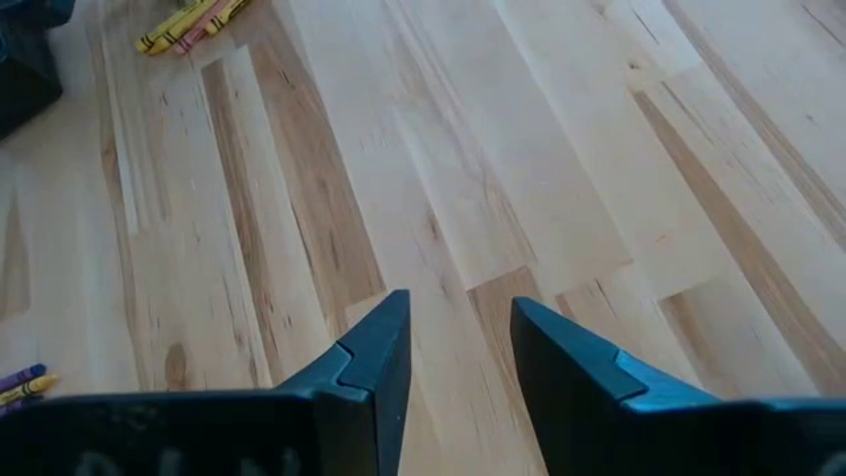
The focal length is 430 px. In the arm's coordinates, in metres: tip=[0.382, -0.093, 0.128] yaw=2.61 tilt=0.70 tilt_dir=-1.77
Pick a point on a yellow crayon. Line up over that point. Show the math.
Yellow crayon: at (40, 384)
Where the gripper would land: (516, 342)
Error right in the picture ≈ -0.329 m
Error up in the picture ≈ -0.026 m
Picture right, in the arm's axes = (cos(yaw), sin(yaw)) = (cos(2.61), sin(2.61)) = (-0.862, 0.507)
Picture up, in the arm's axes = (-sin(yaw), cos(yaw)) = (-0.507, -0.862)
Move = error right × picture right + error up × picture up = -0.329 × (-0.862, 0.507) + (-0.026) × (-0.507, -0.862) = (0.297, -0.144) m
Target = tip + move = (0.382, -0.093) + (0.297, -0.144) = (0.679, -0.237) m
Length of the move = √(0.297² + (-0.144)²) = 0.330 m
Lined up before moving (within 0.02 m)? 0.330 ≥ 0.02, so no
